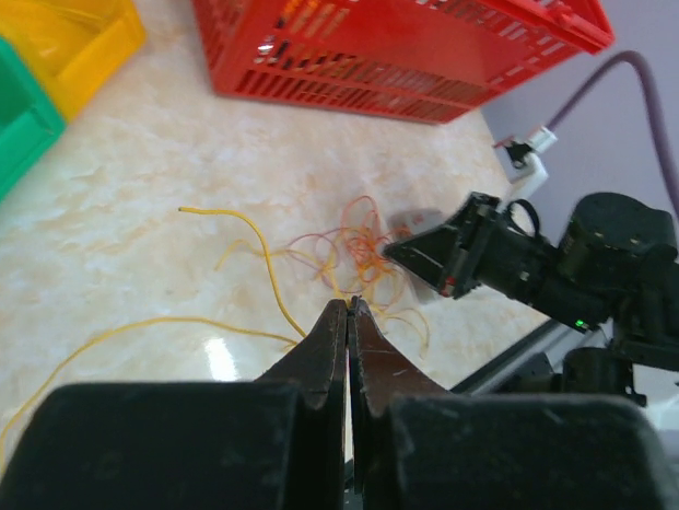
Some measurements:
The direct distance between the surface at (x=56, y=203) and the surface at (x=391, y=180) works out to 37.1 cm.
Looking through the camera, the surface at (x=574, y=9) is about 51.5 cm away.
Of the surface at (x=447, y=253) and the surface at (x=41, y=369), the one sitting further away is the surface at (x=447, y=253).
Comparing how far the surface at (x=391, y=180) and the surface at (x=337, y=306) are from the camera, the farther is the surface at (x=391, y=180).
